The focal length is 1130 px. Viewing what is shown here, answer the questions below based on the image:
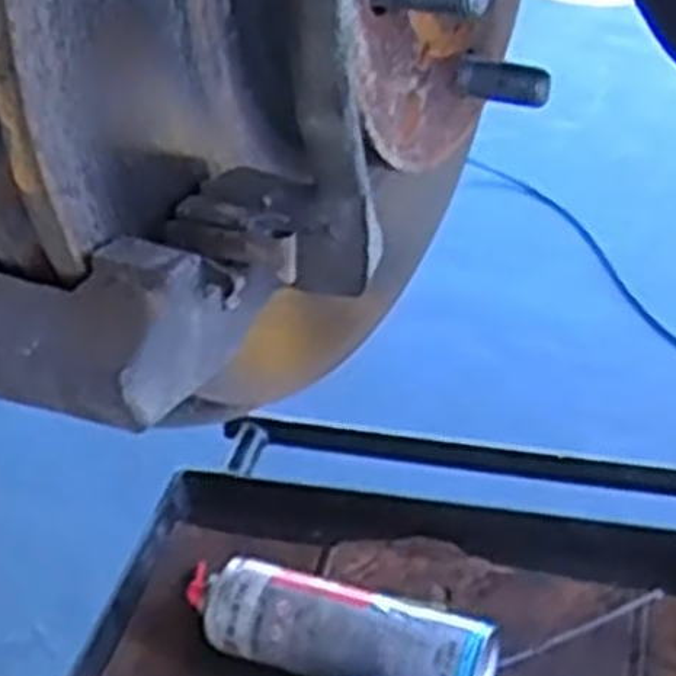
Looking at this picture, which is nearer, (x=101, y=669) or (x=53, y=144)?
(x=53, y=144)

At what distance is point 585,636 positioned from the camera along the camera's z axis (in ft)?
2.638

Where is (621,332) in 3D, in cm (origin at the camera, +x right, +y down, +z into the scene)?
(56.9, -1.1, 221.4)

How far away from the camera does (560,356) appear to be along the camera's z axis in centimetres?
219.4

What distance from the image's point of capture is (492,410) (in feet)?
7.122

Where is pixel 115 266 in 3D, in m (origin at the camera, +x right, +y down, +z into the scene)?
(-0.040, -0.013, 0.212)

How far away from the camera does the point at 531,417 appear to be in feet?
7.021

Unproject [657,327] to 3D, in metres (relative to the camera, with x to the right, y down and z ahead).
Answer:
(0.644, -0.020, 2.213)

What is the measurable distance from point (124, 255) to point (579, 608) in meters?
0.677

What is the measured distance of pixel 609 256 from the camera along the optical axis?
7.650ft

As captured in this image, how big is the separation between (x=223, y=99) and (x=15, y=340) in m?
0.070

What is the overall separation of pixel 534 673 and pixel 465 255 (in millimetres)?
1589

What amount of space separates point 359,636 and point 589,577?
0.616 ft

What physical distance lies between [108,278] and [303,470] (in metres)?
0.762

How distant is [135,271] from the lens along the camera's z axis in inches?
8.29

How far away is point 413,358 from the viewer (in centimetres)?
220.8

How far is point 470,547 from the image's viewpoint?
2.848 feet

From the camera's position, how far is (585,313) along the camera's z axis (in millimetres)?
2272
